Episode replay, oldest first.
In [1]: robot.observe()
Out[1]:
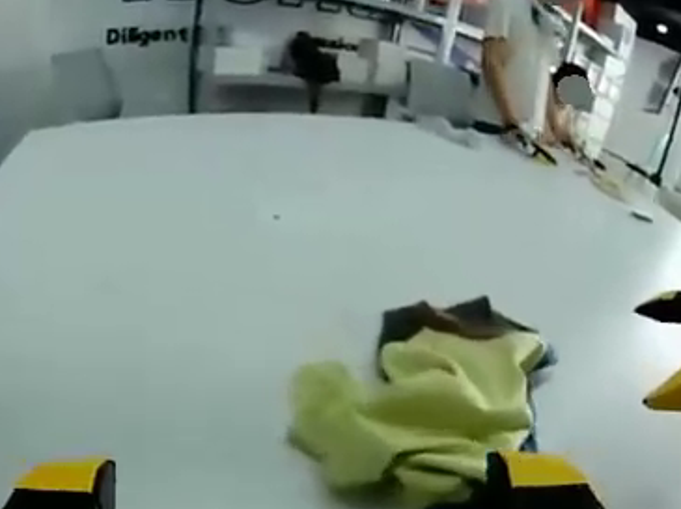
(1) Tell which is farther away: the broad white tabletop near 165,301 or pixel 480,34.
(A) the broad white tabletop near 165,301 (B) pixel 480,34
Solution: (B) pixel 480,34
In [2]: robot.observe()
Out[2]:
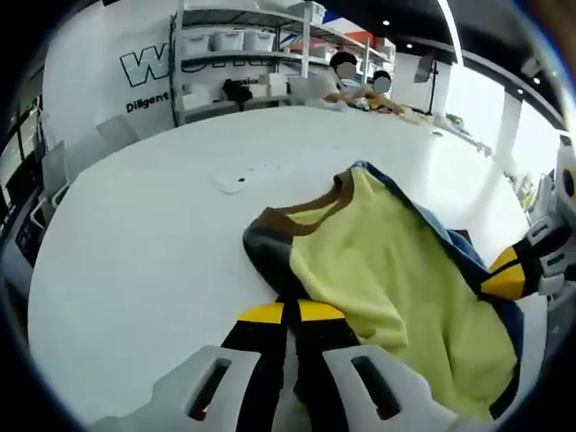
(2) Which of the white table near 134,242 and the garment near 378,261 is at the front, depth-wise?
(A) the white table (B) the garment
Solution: (B) the garment
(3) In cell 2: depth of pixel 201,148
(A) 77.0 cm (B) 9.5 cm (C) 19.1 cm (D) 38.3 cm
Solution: (D) 38.3 cm
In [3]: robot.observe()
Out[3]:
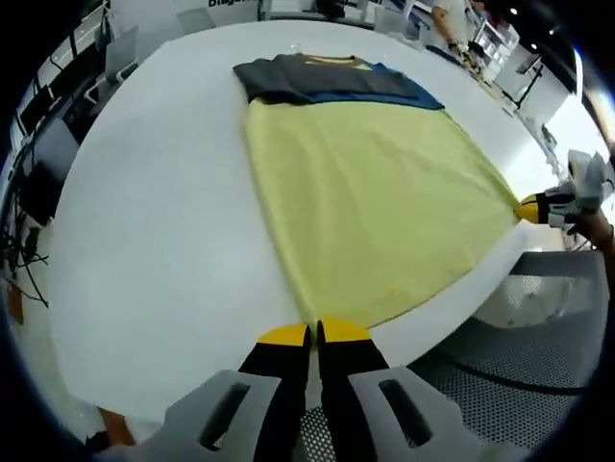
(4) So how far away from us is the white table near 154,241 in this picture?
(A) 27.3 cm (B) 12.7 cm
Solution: (B) 12.7 cm
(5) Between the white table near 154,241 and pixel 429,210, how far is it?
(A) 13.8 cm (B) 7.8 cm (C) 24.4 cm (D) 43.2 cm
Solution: (C) 24.4 cm
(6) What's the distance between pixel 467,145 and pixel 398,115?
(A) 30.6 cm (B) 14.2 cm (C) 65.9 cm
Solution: (B) 14.2 cm
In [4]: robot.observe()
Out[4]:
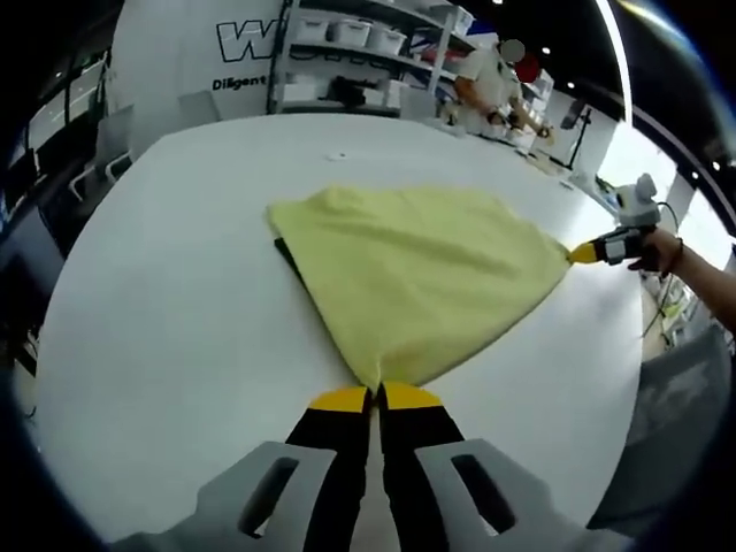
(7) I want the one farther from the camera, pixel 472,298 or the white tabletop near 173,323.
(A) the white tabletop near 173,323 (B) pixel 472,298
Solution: (B) pixel 472,298
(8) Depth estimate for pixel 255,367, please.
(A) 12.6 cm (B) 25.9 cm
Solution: (A) 12.6 cm
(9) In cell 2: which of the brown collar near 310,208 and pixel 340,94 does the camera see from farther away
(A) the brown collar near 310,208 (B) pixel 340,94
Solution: (B) pixel 340,94
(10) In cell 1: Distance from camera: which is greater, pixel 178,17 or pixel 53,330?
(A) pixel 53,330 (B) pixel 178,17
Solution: (B) pixel 178,17
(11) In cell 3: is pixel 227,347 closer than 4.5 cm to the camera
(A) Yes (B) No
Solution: (B) No
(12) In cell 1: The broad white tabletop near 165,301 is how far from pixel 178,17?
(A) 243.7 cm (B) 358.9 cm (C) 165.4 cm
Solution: (A) 243.7 cm
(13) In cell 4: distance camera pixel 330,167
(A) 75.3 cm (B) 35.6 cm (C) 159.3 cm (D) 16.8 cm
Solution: (B) 35.6 cm
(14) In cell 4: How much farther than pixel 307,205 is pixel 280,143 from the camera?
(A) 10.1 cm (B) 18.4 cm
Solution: (B) 18.4 cm
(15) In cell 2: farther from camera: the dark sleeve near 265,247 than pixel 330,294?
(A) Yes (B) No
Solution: (A) Yes
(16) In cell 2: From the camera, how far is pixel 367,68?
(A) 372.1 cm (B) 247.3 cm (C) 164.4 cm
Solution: (B) 247.3 cm
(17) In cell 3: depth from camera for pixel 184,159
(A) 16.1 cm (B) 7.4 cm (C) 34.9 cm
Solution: (A) 16.1 cm
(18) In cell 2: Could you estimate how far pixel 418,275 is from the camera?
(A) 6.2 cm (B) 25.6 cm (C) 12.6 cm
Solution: (C) 12.6 cm
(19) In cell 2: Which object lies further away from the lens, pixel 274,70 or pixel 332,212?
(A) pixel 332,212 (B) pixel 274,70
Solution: (B) pixel 274,70
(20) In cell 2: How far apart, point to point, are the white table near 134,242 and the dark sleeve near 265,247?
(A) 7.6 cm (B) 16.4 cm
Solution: (B) 16.4 cm
